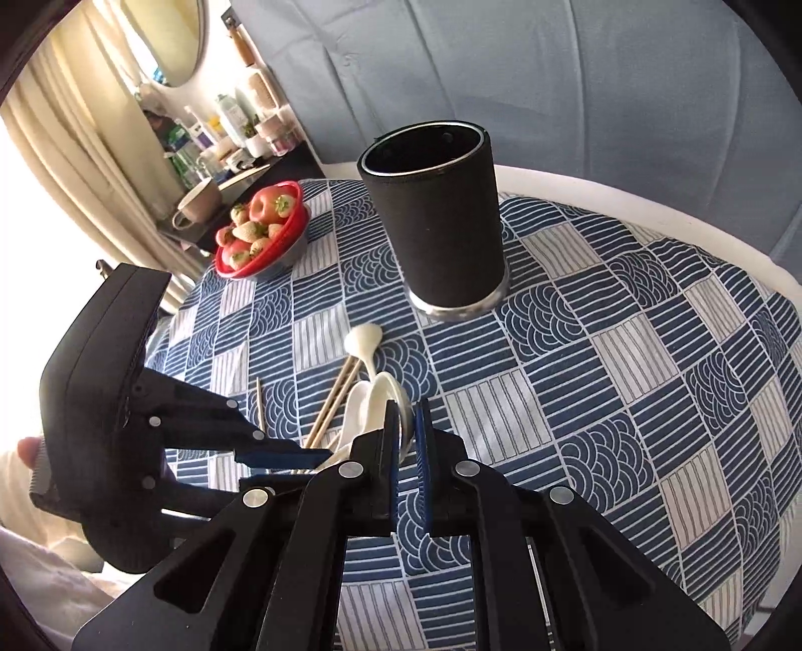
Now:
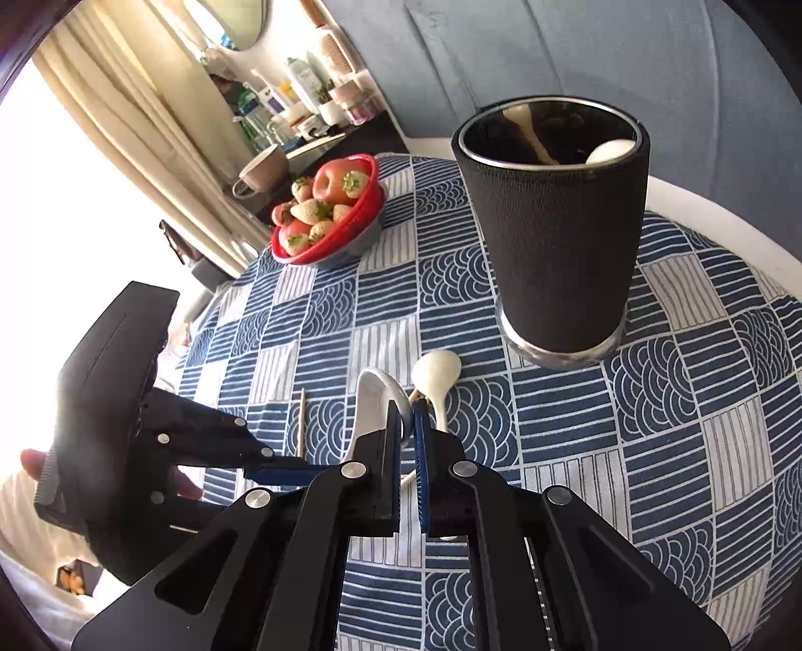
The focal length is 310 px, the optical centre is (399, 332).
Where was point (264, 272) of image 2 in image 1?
[207, 293]
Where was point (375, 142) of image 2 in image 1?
[296, 171]
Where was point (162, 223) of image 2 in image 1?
[99, 263]
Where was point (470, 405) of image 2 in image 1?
[394, 359]
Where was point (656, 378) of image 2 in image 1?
[541, 314]
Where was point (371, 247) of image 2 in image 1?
[300, 258]
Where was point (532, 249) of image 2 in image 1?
[415, 226]
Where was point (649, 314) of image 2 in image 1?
[529, 271]
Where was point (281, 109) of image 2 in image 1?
[210, 144]
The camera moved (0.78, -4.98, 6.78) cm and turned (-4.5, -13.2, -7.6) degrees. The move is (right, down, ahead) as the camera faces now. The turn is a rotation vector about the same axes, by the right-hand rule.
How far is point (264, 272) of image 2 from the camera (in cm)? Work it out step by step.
Match in image 1: (207, 293)
Lens distortion: too large to triangulate
Depth by eye ≈ 48.3 cm
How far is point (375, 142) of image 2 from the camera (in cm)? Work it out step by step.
Match in image 1: (296, 171)
Lens distortion: too large to triangulate
Depth by eye ≈ 55.3 cm
